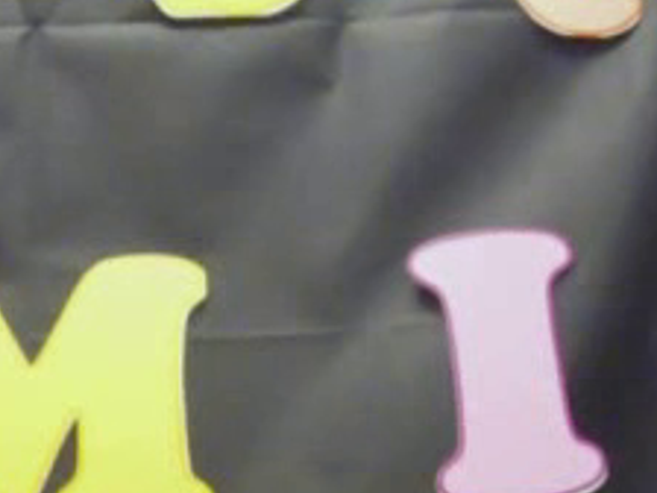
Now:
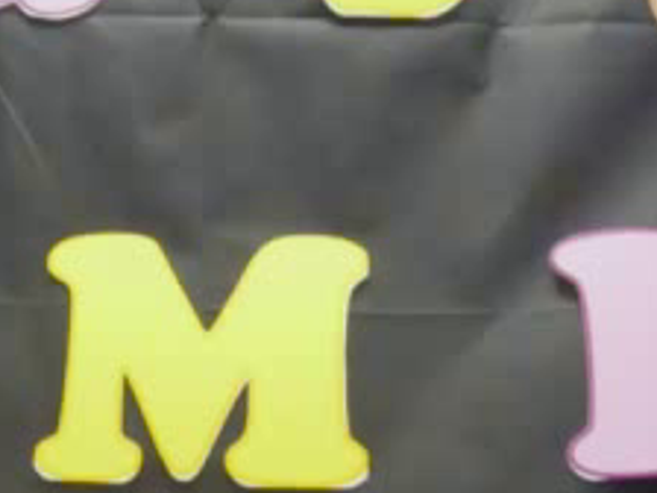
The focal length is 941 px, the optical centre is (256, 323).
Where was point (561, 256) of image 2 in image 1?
[420, 264]
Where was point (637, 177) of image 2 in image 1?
[503, 174]
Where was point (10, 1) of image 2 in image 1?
out of view
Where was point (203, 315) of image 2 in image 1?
[27, 346]
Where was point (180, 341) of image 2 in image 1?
[3, 376]
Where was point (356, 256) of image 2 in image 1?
[193, 275]
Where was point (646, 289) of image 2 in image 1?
[517, 295]
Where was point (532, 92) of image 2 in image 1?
[384, 89]
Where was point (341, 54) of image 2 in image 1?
[175, 58]
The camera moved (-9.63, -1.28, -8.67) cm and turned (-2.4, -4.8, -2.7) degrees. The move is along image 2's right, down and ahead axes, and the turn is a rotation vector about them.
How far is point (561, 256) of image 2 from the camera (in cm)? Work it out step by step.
Match in image 1: (420, 264)
Lens distortion: too large to triangulate
Depth by eye ≈ 101.8 cm
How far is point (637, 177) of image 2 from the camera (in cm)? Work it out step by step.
Match in image 1: (503, 174)
Lens distortion: too large to triangulate
Depth by eye ≈ 103.7 cm
